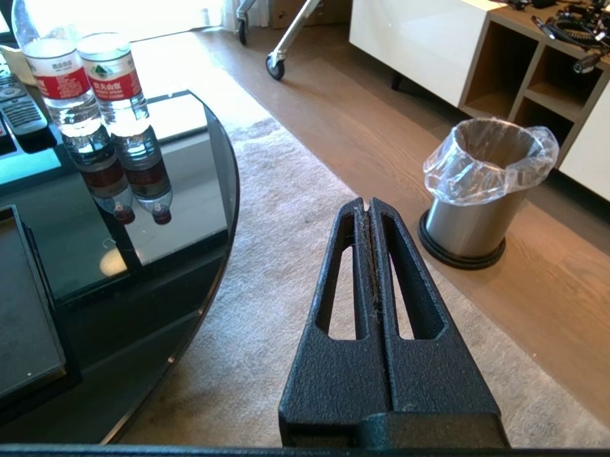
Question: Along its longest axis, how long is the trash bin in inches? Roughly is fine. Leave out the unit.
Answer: 14

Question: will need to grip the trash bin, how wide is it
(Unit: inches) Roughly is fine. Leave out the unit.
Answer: 9

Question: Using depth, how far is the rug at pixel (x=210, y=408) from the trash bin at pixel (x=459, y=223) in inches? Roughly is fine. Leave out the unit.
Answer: 26

